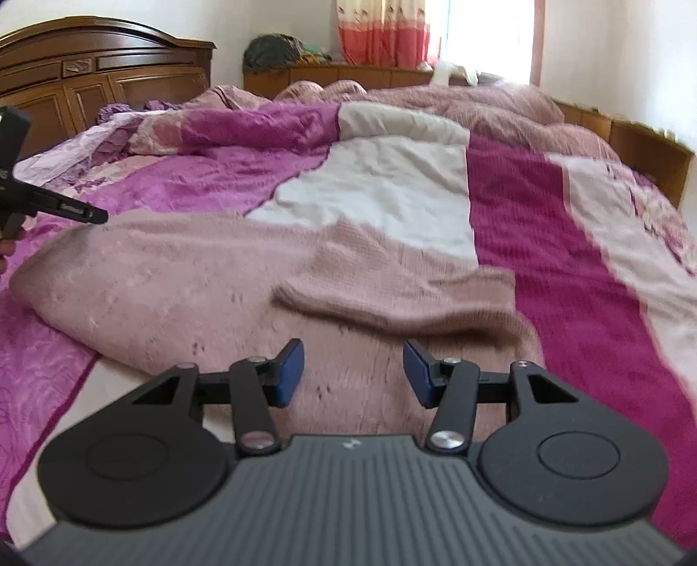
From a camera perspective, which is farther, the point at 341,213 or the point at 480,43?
the point at 480,43

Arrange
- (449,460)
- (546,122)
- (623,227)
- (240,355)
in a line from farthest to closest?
1. (546,122)
2. (623,227)
3. (240,355)
4. (449,460)

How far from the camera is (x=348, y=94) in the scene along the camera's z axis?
39.74 inches

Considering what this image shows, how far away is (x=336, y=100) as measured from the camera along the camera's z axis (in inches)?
38.87

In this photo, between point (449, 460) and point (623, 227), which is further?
point (623, 227)

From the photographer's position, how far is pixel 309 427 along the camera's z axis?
143mm

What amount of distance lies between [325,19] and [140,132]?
2.244m

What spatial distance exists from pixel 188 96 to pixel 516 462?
2.009 m

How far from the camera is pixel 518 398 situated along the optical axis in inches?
2.71

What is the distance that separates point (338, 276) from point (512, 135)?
2.098 feet

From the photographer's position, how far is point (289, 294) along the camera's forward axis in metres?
0.206

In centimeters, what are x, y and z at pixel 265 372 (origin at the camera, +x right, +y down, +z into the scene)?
(-2.8, 3.3, 9.7)

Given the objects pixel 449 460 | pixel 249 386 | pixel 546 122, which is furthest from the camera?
pixel 546 122

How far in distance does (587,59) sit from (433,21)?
136.2cm

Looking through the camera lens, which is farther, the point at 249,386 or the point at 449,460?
the point at 249,386

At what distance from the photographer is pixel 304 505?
0.133 feet

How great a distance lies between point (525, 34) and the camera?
1.855 metres

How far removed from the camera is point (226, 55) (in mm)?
1879

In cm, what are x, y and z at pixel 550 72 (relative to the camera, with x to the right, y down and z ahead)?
(162.1, -162.1, 192.9)

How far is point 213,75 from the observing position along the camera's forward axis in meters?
1.812

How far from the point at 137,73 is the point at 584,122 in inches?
106.69

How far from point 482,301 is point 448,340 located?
0.080 metres

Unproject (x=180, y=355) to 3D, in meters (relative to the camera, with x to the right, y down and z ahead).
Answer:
(-0.095, 0.047, 0.155)
